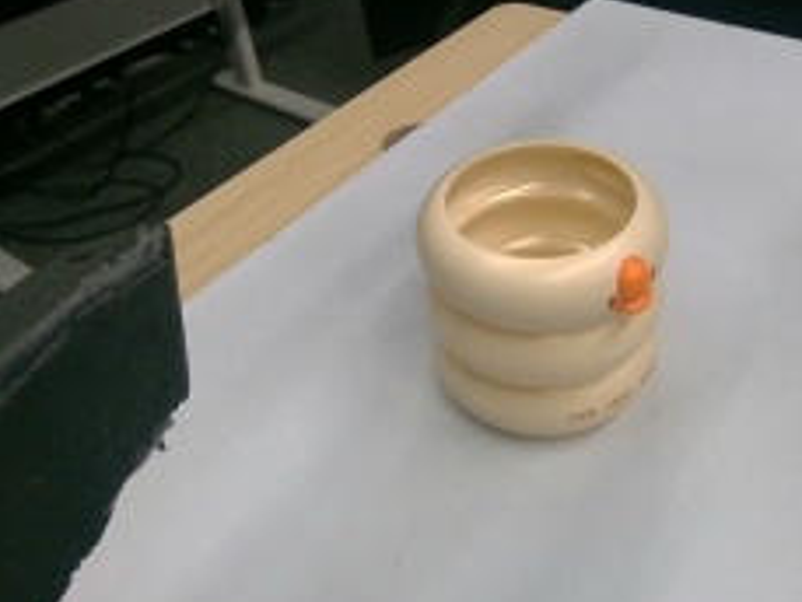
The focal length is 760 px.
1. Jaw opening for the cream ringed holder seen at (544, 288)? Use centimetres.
My estimate is 8.8 centimetres.
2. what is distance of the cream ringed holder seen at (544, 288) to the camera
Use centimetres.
Around 27.8 centimetres.
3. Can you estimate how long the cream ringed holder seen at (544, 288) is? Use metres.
Estimated 0.127 metres.
